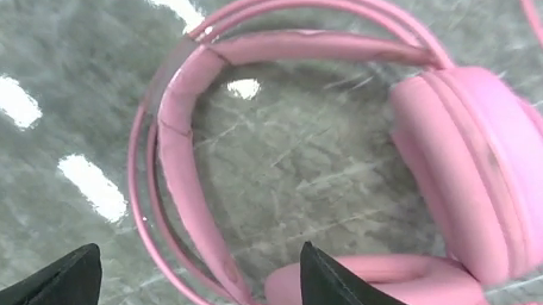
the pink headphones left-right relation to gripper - Right
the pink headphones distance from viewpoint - 184 mm
